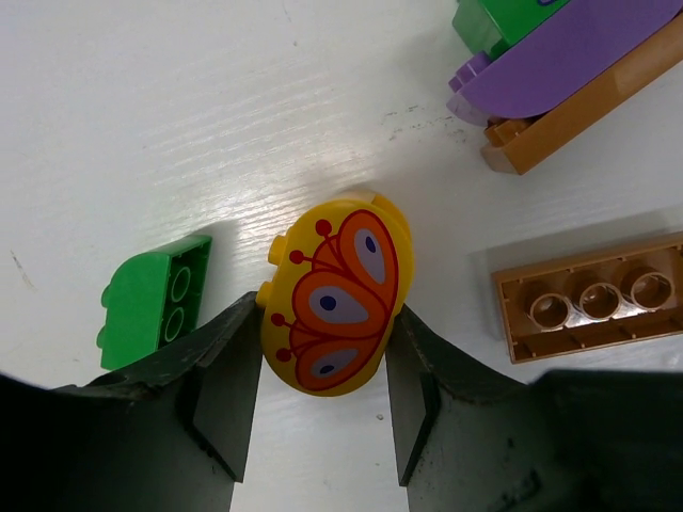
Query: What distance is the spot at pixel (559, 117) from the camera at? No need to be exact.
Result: The spot at pixel (559, 117) sits about 0.11 meters away.
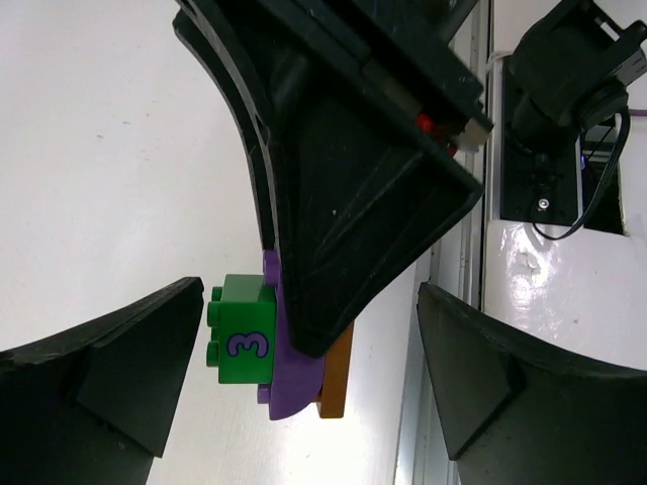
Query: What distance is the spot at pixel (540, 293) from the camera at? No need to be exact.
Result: The spot at pixel (540, 293) sits about 0.37 meters away.
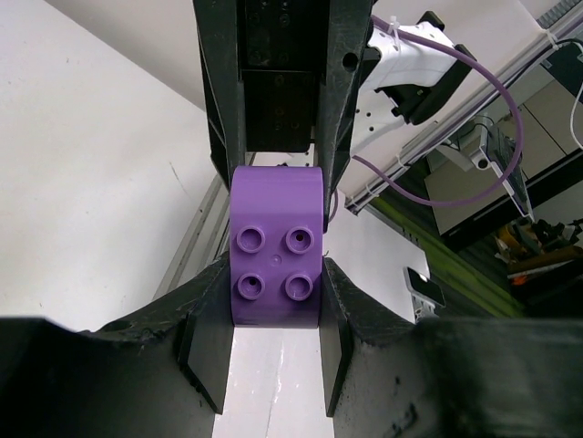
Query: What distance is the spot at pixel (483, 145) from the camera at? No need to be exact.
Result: The spot at pixel (483, 145) sits about 0.72 meters away.
